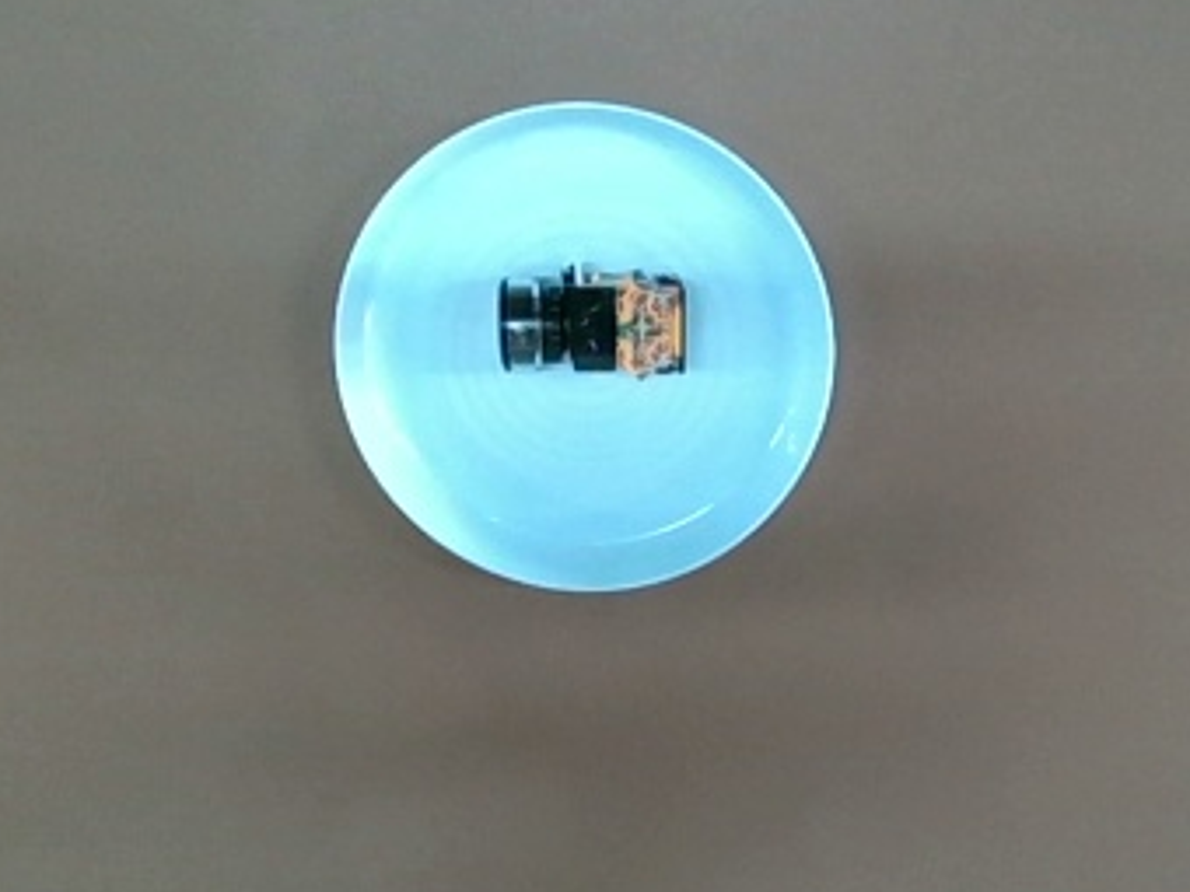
> What's the depth of the blue plate in this frame in millimetres?
535 mm
> How broad is the blue plate in millimetres?
183 mm
